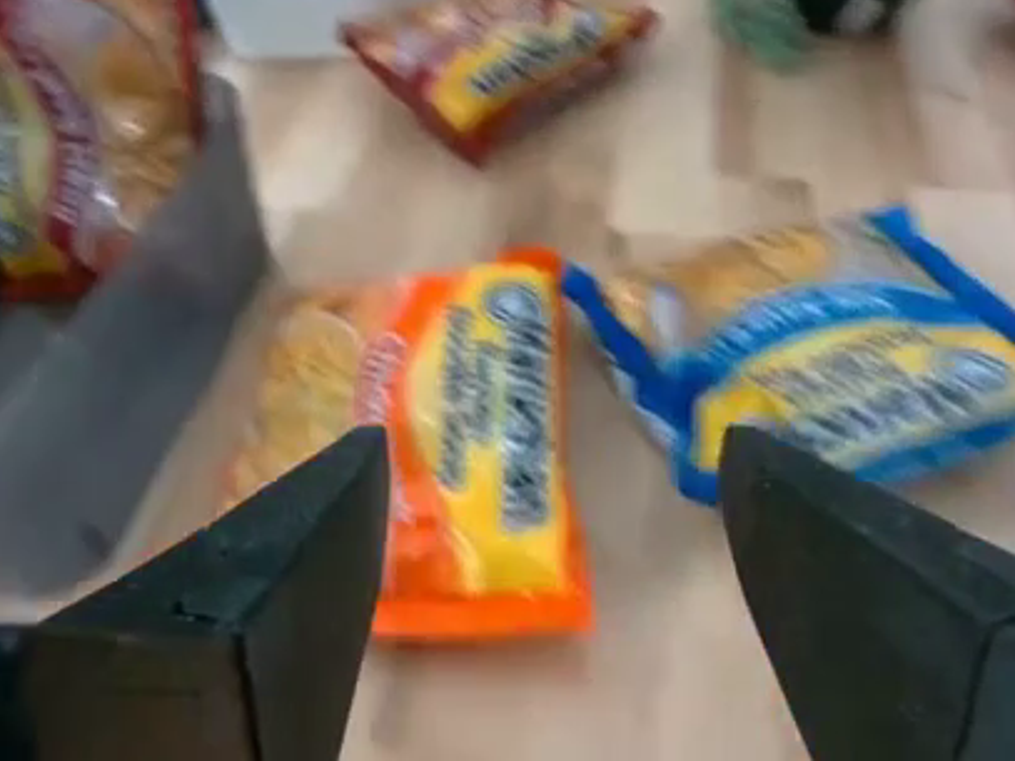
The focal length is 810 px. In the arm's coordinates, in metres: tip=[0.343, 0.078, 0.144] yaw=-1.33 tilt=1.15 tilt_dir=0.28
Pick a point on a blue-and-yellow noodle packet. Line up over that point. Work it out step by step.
Blue-and-yellow noodle packet: at (811, 333)
Going straight down, the gripper lands: below the image
Gap right in the image: about 0.091 m
Gap up in the image: about 0.127 m
Image right, in the arm's axes = (cos(yaw), sin(yaw)) = (cos(-1.33), sin(-1.33)) = (0.238, -0.971)
Image up, in the arm's axes = (-sin(yaw), cos(yaw)) = (0.971, 0.238)
Move = gap right * image right + gap up * image up = 0.091 * (0.238, -0.971) + 0.127 * (0.971, 0.238) = (0.145, -0.058) m
Target = tip + move = (0.343, 0.078) + (0.145, -0.058) = (0.488, 0.020) m
Length of the move = sqrt(0.145^2 + (-0.058)^2) = 0.156 m
Lined up to begin with (within 0.02 m)? 0.156 >= 0.02, so no
